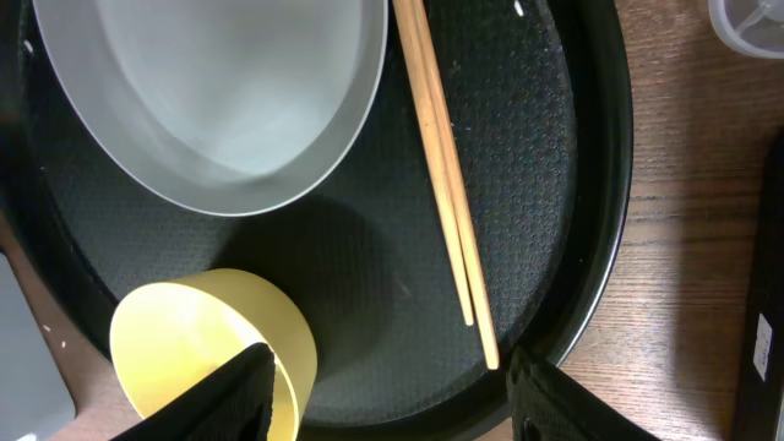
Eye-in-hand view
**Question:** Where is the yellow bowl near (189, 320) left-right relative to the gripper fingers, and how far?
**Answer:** 12.8 centimeters left

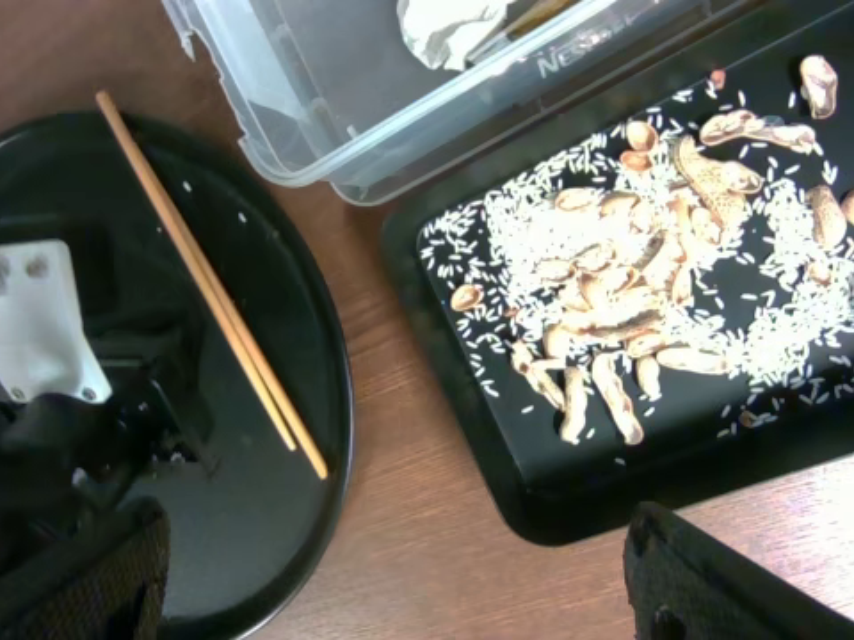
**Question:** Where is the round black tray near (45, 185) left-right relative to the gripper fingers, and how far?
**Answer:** 23.8 centimeters left

